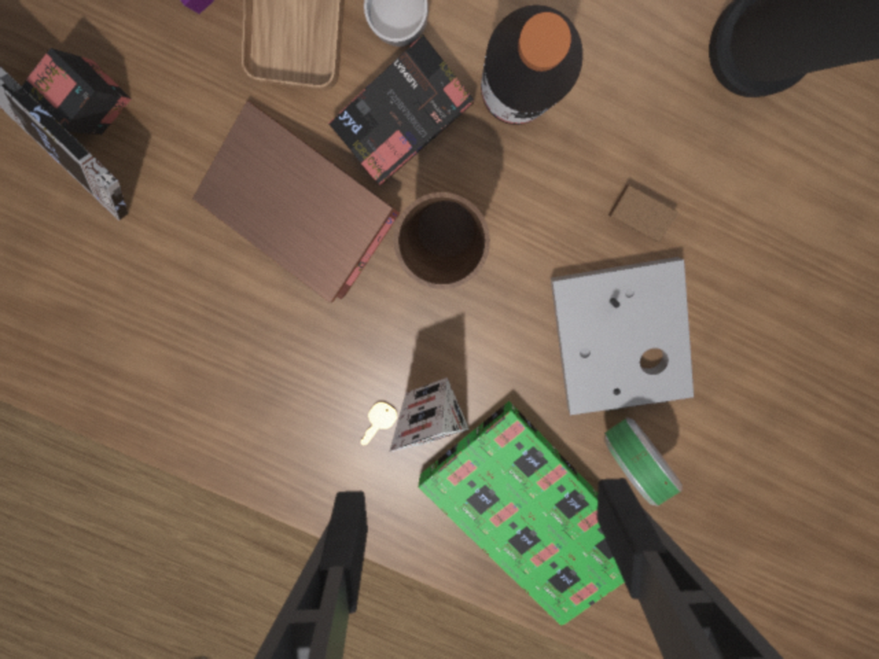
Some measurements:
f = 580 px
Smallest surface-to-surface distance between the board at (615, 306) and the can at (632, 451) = 11 mm
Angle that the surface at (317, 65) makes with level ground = 0 degrees
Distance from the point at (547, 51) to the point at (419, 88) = 194 mm
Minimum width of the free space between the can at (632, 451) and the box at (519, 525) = 45 mm
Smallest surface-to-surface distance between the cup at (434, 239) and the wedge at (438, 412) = 117 mm
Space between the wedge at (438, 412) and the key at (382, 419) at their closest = 17 mm
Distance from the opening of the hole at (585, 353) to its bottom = 5 mm
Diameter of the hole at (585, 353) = 10 mm
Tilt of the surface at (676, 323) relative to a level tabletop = 0 degrees
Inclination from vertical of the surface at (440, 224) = 90 degrees
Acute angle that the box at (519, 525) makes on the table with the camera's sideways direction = 47 degrees
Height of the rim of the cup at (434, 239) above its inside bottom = 104 mm
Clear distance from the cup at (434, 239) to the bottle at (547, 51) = 73 mm
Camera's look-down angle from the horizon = 74 degrees
